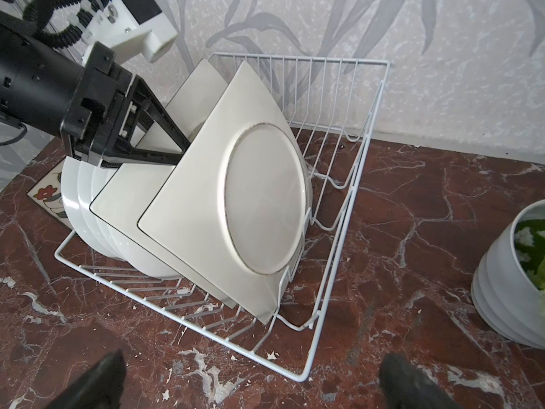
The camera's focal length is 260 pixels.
Guess how far the inner square plate at 125,195 is from the lens.
Answer:
8.6 inches
Camera distance of the spot at 440,319?
Answer:
13.3 inches
How far away from the viewer does the spot at 277,32 sit?
Answer:
18.6 inches
Which one's nearer, the spot at 472,387 or the spot at 474,305?
Answer:
The spot at 472,387
Give me the depth of the spot at 34,108.
Answer:
6.7 inches
Which lies at the greater depth: the spot at 116,154 or the spot at 212,240?
Answer:
The spot at 212,240
What is the direct line distance between the spot at 116,154 and the spot at 277,32?
Answer:
15.5 inches
